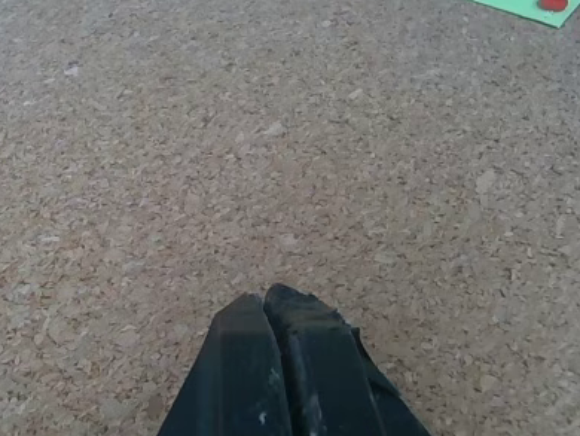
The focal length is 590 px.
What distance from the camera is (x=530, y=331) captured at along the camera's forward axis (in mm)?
109

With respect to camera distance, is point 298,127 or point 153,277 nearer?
point 153,277

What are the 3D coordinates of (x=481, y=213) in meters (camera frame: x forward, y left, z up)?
(0.128, -0.040, 0.001)

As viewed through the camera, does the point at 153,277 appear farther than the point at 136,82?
No

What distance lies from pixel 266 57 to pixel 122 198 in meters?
0.063

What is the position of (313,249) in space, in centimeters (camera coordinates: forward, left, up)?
(12.0, -0.4, -0.7)

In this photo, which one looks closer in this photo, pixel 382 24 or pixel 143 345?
pixel 143 345

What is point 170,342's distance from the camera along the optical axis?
4.10 inches

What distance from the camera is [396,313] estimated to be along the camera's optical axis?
0.111m

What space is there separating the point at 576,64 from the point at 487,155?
1.90 inches

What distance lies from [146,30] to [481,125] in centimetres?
9.8

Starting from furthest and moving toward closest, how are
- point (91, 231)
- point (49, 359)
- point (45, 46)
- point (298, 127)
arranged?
point (45, 46) > point (298, 127) > point (91, 231) > point (49, 359)

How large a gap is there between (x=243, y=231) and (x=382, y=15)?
0.309 ft

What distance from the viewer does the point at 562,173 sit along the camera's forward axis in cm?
13.8

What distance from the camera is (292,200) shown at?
0.424 feet

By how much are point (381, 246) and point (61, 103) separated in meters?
0.091

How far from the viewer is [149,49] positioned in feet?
0.550

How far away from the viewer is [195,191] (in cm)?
13.0

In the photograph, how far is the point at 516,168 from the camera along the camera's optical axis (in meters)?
0.138

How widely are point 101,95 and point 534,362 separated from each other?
0.119 meters

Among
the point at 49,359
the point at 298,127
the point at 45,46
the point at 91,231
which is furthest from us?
the point at 45,46

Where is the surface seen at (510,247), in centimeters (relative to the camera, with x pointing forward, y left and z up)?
(12.2, -4.4, -0.6)

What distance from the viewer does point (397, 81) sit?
160mm
